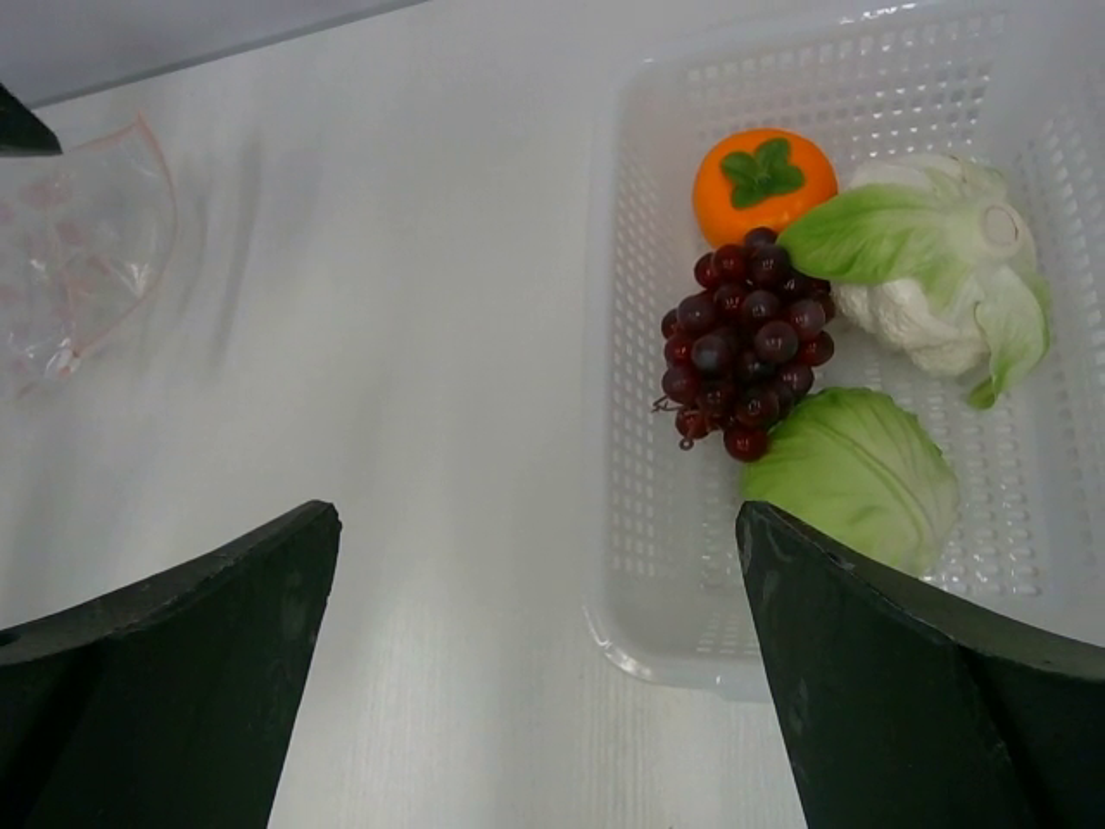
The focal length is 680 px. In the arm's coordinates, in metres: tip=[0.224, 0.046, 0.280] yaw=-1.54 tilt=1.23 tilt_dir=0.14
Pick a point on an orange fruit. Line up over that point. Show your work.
Orange fruit: pixel (762, 177)
Going straight down, the gripper lands at: (670, 598)
Gap right in the image ≈ 0.069 m
Gap up in the image ≈ 0.229 m
Image right, in the arm's axes = (cos(yaw), sin(yaw)) = (cos(-1.54), sin(-1.54)) = (0.031, -1.000)
Image up, in the arm's axes = (-sin(yaw), cos(yaw)) = (1.000, 0.031)
Move = gap right · image right + gap up · image up = 0.069 · (0.031, -1.000) + 0.229 · (1.000, 0.031) = (0.231, -0.062) m
New position = tip + move = (0.224, 0.046) + (0.231, -0.062) = (0.455, -0.016) m
Length of the move = √(0.231² + (-0.062)²) = 0.239 m
Lined up before the move (within 0.02 m)? 0.239 ≥ 0.02, so no
